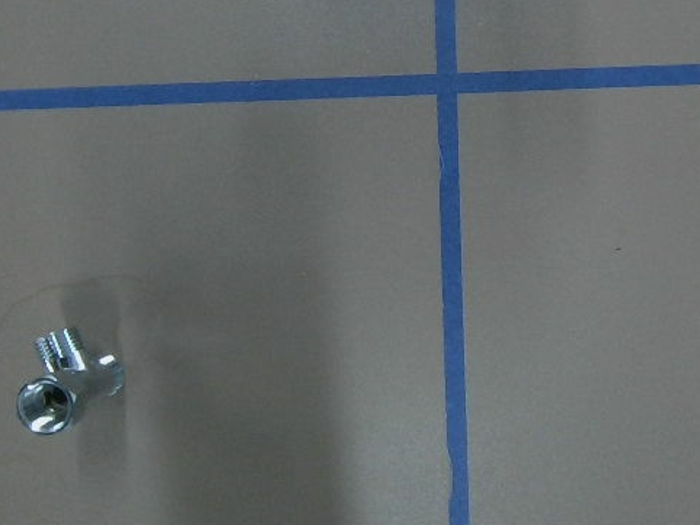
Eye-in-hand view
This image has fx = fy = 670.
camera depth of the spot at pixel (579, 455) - 33 centimetres
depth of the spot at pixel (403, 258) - 33 centimetres
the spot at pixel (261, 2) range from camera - 33 centimetres
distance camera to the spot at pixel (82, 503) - 35 centimetres
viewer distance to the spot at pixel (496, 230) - 33 centimetres
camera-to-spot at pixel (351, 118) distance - 33 centimetres
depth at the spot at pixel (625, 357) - 33 centimetres
